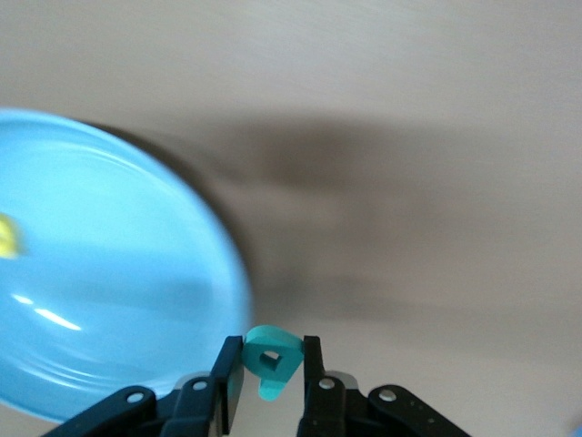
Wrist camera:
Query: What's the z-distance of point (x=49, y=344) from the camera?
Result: 227 mm
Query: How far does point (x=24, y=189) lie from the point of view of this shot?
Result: 188 mm
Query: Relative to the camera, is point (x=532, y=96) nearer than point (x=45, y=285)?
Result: yes
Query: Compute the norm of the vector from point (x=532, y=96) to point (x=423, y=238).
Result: 85 mm
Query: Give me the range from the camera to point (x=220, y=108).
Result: 173 mm
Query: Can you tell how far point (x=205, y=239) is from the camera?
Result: 190 mm
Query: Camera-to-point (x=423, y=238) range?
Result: 194 mm
